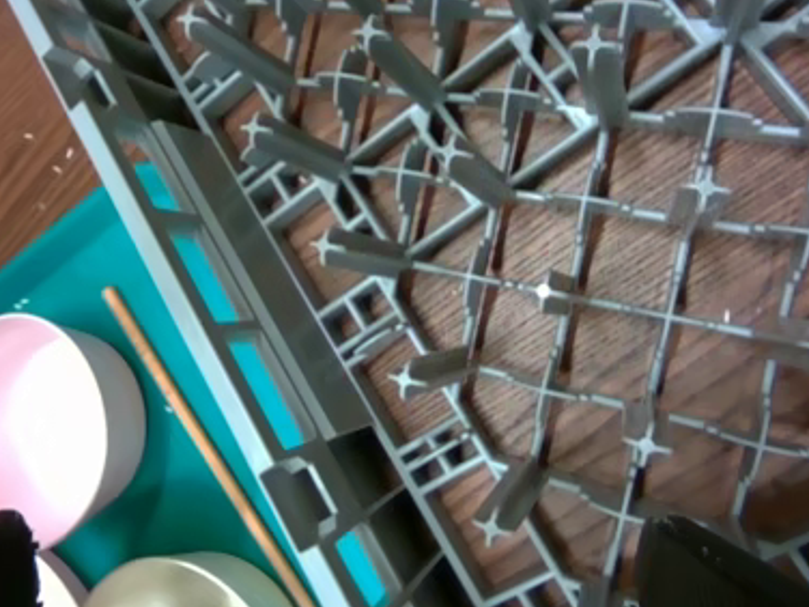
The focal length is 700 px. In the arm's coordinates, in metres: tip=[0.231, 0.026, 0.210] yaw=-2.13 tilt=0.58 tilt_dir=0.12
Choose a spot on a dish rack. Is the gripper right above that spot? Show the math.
Dish rack: at (358, 166)
Going straight down, the gripper lands at: (530, 388)
Offset right in the picture ~ -0.075 m
Offset up in the picture ~ 0.096 m
Picture right, in the arm's axes = (cos(yaw), sin(yaw)) = (cos(-2.13), sin(-2.13)) = (-0.531, -0.848)
Picture up, in the arm's axes = (-sin(yaw), cos(yaw)) = (0.848, -0.531)
Move = offset right * picture right + offset up * picture up = -0.075 * (-0.531, -0.848) + 0.096 * (0.848, -0.531) = (0.121, 0.013) m
New position = tip + move = (0.231, 0.026) + (0.121, 0.013) = (0.352, 0.039) m
Length of the move = sqrt(0.121**2 + 0.013**2) = 0.122 m
Lined up (within 0.02 m)? 0.122 >= 0.02, so no
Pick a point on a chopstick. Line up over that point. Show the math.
Chopstick: at (149, 356)
Going straight down, the gripper lands at: (530, 388)
Offset right in the picture ~ -0.196 m
Offset up in the picture ~ 0.006 m
Picture right, in the arm's axes = (cos(yaw), sin(yaw)) = (cos(-2.13), sin(-2.13)) = (-0.531, -0.848)
Picture up, in the arm's axes = (-sin(yaw), cos(yaw)) = (0.848, -0.531)
Move = offset right * picture right + offset up * picture up = -0.196 * (-0.531, -0.848) + 0.006 * (0.848, -0.531) = (0.109, 0.163) m
New position = tip + move = (0.231, 0.026) + (0.109, 0.163) = (0.340, 0.189) m
Length of the move = sqrt(0.109**2 + 0.163**2) = 0.196 m
Lined up to begin with (within 0.02 m)? 0.196 >= 0.02, so no
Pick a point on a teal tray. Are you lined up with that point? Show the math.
Teal tray: at (173, 515)
Going straight down, the gripper lands at: (530, 388)
Offset right in the picture ~ -0.185 m
Offset up in the picture ~ -0.078 m
Picture right, in the arm's axes = (cos(yaw), sin(yaw)) = (cos(-2.13), sin(-2.13)) = (-0.531, -0.848)
Picture up, in the arm's axes = (-sin(yaw), cos(yaw)) = (0.848, -0.531)
Move = offset right * picture right + offset up * picture up = -0.185 * (-0.531, -0.848) + (-0.078) * (0.848, -0.531) = (0.032, 0.198) m
New position = tip + move = (0.231, 0.026) + (0.032, 0.198) = (0.263, 0.224) m
Length of the move = sqrt(0.032**2 + 0.198**2) = 0.201 m
Lined up (within 0.02 m)? 0.201 >= 0.02, so no
